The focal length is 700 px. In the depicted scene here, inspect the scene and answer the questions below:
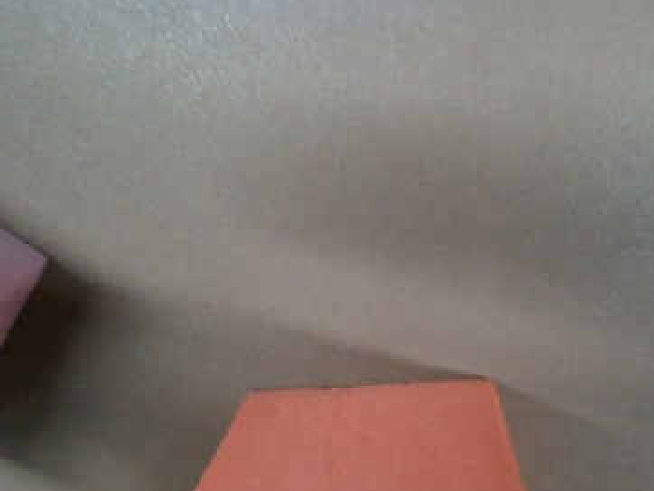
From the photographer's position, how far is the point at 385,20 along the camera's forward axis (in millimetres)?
158

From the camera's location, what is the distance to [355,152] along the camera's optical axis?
164 mm

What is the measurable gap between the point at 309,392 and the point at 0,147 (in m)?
0.092

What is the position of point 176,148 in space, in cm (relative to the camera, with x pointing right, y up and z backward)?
(-3.4, 2.2, -16.8)

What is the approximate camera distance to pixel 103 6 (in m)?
0.164

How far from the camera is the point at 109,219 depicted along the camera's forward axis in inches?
6.83

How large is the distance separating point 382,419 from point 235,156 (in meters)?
0.069

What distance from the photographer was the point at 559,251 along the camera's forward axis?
0.536ft

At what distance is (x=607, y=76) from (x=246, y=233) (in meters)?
0.090

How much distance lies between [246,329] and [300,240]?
2.6 cm

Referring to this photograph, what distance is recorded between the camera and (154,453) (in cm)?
18.5

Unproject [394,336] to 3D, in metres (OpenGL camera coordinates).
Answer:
(0.017, -0.023, -0.172)

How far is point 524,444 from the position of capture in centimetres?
17.4

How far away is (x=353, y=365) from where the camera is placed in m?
0.174

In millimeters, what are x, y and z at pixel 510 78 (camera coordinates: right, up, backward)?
(41, 37, -157)

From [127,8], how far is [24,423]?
107 mm

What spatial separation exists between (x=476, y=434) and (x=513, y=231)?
0.049 meters

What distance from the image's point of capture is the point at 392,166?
164mm
